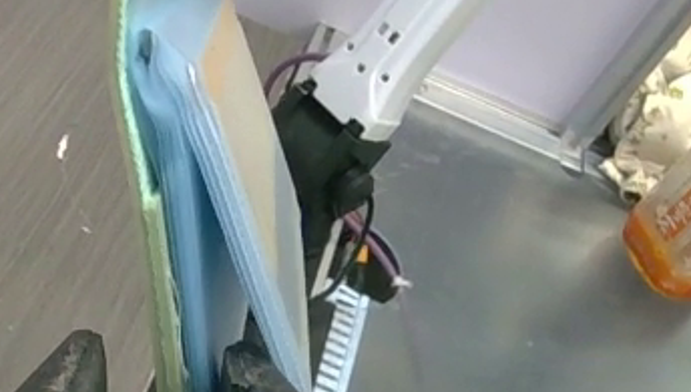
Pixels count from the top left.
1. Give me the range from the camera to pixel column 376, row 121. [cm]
61.7
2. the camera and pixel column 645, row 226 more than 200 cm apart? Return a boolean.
false
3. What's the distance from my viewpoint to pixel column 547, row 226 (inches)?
34.7
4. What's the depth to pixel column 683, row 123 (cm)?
93.3
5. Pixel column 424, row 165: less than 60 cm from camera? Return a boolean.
false
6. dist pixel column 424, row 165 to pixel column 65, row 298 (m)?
0.394
